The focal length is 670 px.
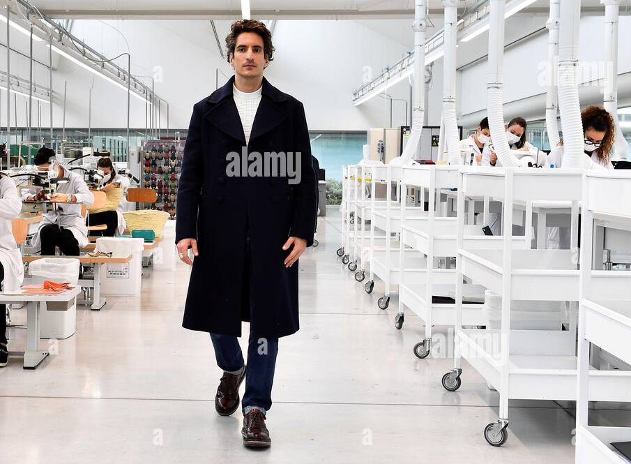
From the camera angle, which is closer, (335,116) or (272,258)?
(272,258)

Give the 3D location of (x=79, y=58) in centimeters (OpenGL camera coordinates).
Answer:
(-374, 274, -1032)

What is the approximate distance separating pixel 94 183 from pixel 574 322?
456 centimetres

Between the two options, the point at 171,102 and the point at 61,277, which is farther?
the point at 171,102

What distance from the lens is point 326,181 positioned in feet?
64.5

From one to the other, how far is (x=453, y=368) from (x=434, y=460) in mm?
1008

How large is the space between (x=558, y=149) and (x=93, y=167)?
4150 mm

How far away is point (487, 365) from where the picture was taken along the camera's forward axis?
125 inches

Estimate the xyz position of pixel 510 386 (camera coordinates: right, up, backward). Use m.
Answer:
(0.83, -0.65, -2.99)

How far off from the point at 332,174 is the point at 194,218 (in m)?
17.2

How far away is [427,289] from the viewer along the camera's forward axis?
4293 mm

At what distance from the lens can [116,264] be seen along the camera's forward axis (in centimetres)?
613

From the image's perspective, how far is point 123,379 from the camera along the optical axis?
12.2ft

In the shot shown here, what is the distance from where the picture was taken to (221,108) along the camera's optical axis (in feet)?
9.01

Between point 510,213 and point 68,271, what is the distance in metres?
3.32

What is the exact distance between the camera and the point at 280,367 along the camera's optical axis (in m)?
4.09

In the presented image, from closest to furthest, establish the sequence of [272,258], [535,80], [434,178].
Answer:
[272,258] < [434,178] < [535,80]

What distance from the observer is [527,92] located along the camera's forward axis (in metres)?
12.1

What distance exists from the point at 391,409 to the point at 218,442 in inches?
37.5

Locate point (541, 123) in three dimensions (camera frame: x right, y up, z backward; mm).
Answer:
(4443, 2158, -13612)

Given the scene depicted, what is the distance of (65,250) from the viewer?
19.3ft

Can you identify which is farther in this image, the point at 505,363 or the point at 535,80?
the point at 535,80

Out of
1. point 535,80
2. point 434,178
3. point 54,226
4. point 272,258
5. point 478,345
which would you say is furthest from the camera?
point 535,80
